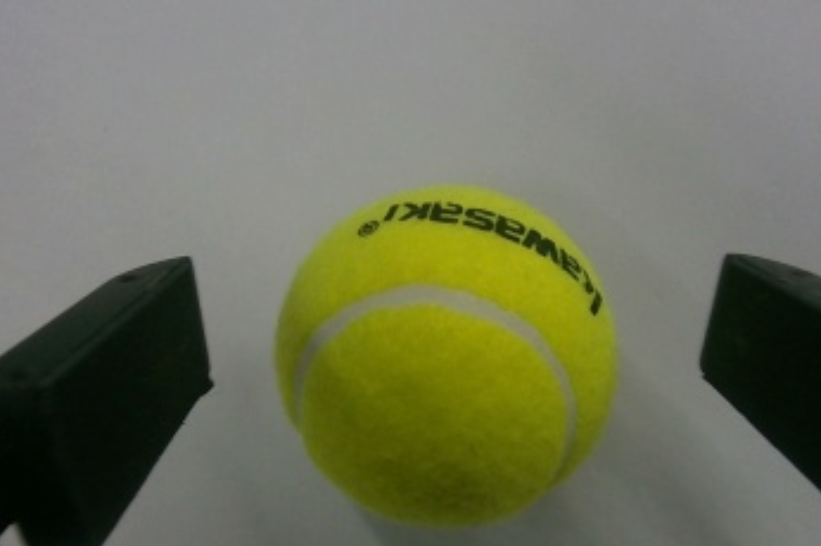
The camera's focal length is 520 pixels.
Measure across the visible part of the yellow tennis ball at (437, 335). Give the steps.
Real size ≈ 5.9 cm
Edges: (372, 204), (522, 506)
Size in the image = √((522 - 372)² + (506 - 204)²) = 337 px
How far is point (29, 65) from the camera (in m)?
0.187
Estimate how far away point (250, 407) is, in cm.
14.5
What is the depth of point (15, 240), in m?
0.169
